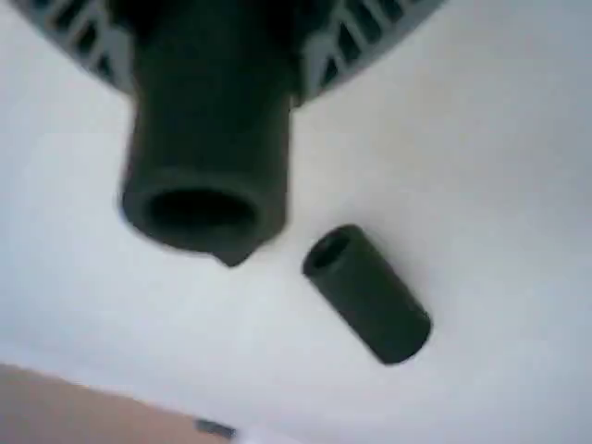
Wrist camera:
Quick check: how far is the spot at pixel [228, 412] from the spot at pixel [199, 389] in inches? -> 0.7
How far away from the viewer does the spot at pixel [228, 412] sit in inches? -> 7.4
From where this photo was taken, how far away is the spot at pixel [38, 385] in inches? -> 7.4
